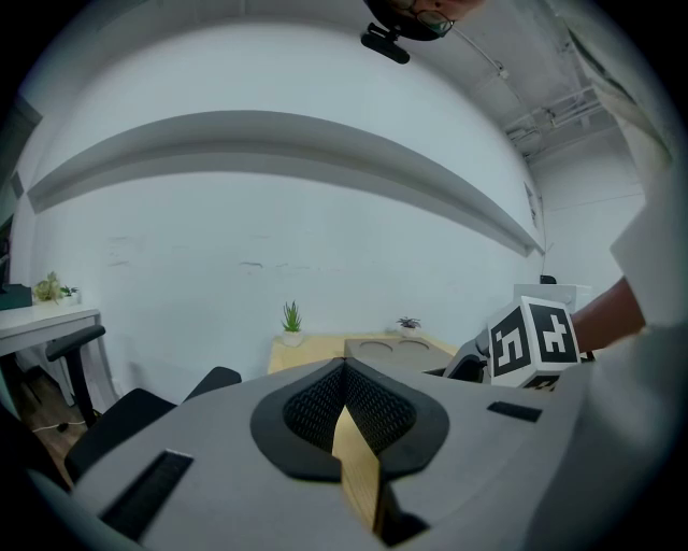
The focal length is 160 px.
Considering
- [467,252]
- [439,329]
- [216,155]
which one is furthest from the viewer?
[467,252]

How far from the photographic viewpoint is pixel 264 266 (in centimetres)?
52.9

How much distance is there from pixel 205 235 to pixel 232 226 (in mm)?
105

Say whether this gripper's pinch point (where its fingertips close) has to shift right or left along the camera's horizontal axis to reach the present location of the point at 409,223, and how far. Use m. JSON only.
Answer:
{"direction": "right", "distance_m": 0.301}

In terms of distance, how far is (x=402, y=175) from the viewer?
705mm

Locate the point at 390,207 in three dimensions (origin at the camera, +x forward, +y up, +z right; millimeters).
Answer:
(683, 314, 214)

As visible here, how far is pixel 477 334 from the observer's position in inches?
36.34

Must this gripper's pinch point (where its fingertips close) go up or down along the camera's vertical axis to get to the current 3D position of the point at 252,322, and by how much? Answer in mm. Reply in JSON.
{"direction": "down", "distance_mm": 107}

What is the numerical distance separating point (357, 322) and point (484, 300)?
39.22 inches

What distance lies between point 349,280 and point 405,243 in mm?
318

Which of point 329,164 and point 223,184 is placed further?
point 329,164

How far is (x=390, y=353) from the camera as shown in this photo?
35.3 cm

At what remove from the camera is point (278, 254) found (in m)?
0.54

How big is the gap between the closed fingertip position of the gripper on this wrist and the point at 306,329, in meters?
0.51

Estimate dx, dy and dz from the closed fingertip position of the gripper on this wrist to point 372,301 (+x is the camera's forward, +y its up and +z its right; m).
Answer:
(0.544, -0.050, 0.111)

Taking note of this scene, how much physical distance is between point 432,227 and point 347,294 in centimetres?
57.0

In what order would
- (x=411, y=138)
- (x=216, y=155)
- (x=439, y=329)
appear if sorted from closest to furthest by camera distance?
1. (x=216, y=155)
2. (x=411, y=138)
3. (x=439, y=329)

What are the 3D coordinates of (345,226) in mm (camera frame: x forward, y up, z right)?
(618, 196, 9)

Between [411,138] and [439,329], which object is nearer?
[411,138]

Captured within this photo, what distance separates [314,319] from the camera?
58.1 centimetres

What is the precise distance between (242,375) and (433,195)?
123.2 centimetres

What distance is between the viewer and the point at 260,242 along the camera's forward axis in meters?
0.52

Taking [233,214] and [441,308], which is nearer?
[233,214]

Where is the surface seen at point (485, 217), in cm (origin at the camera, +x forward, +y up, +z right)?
(95.7, 44.5, 107.4)

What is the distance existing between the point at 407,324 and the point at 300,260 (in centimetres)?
47.0

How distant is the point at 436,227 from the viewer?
77.4cm

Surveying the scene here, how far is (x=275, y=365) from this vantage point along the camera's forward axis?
0.34m
